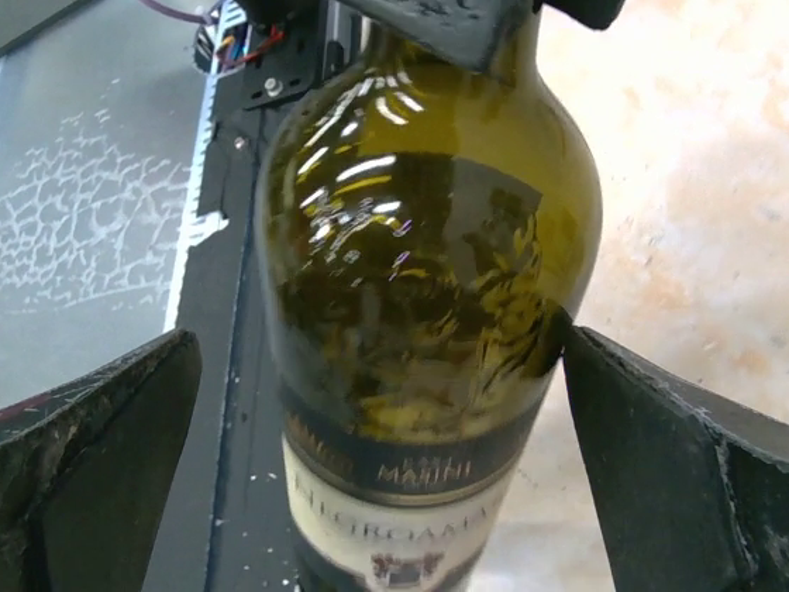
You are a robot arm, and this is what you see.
Question: sideways move needed to align with the wine bottle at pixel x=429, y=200? (in centimetres) Return JSON. Use signs: + is right.
Answer: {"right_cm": 0.9}

Question: Estimate depth: the wine bottle. (in centimetres) Return JSON.
Answer: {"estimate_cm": 10.4}

